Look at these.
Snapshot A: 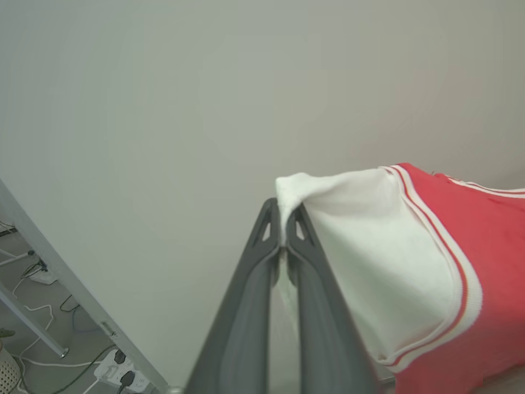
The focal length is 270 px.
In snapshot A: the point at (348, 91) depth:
11 inches.
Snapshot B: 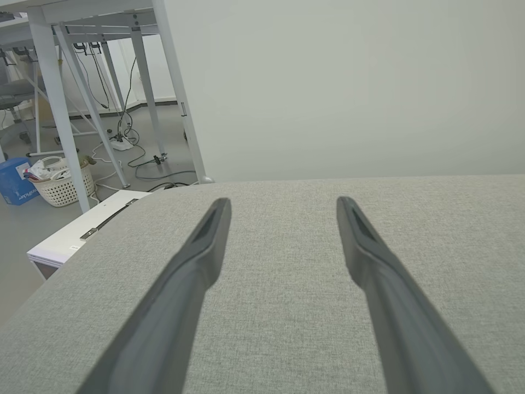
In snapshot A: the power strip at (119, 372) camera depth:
33 inches.
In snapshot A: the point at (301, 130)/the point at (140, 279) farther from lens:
The point at (140, 279).
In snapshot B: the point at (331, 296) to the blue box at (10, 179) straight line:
66 inches.
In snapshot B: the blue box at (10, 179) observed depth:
51 inches.
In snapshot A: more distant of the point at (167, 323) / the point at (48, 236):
The point at (167, 323).
